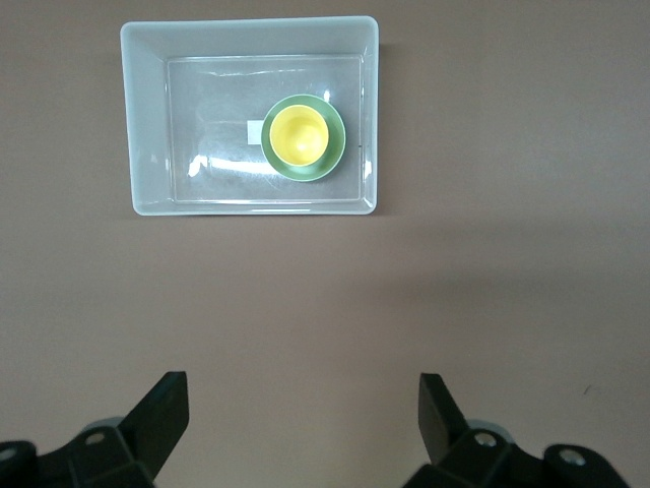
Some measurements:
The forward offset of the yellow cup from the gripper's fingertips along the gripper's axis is 41 cm.
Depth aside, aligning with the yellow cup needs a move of 3 cm to the left and 19 cm up.
